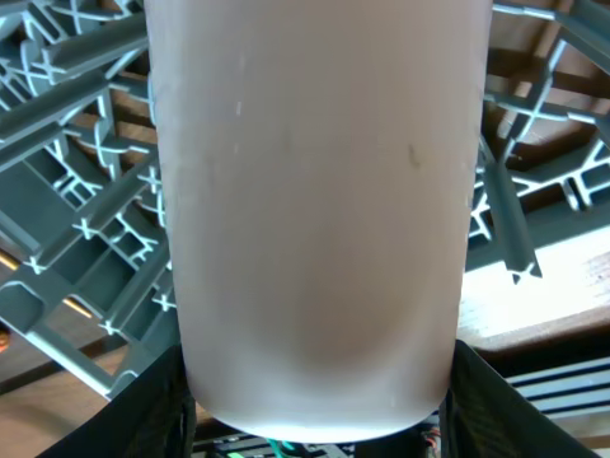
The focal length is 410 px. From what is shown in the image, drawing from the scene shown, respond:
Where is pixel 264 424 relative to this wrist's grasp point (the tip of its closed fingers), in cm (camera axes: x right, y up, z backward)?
(-0.7, -0.3, 1.7)

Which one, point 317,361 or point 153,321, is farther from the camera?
point 153,321

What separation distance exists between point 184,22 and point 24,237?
0.856 ft

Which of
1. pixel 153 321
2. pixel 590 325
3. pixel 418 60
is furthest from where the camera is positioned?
pixel 153 321

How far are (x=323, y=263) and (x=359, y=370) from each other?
2.1cm

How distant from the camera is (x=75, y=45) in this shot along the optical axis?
0.503 feet

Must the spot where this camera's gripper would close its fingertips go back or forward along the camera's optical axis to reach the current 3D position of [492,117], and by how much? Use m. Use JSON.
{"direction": "forward", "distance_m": 0.112}

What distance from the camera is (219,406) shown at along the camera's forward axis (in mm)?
81

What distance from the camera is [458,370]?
0.079 metres

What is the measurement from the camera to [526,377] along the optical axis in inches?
11.96

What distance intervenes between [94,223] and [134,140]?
8.4 centimetres

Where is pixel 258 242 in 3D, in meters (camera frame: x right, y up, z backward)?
(-0.008, -0.002, -0.071)

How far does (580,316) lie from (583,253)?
87 mm

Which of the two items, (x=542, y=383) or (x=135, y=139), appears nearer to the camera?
(x=135, y=139)

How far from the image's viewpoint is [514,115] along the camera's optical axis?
0.665 feet

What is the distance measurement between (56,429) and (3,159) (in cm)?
57.0

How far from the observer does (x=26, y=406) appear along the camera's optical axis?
589 millimetres

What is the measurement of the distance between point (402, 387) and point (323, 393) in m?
0.015

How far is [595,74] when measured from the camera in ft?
0.618

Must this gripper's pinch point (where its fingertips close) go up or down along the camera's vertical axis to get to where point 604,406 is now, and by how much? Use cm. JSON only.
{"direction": "down", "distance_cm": 9.3}

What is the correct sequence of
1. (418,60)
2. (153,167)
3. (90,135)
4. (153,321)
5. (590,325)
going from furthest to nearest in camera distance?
(153,321), (590,325), (90,135), (153,167), (418,60)

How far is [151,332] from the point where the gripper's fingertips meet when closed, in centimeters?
25.6

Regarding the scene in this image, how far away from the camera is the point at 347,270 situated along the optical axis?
0.071 m

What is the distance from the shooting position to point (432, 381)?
0.082 m

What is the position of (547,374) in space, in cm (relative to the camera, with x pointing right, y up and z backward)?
(17.4, -10.5, -29.7)

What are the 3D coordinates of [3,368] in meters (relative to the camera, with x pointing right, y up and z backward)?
(-0.387, -0.178, -0.521)

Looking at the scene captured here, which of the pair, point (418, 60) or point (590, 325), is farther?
point (590, 325)
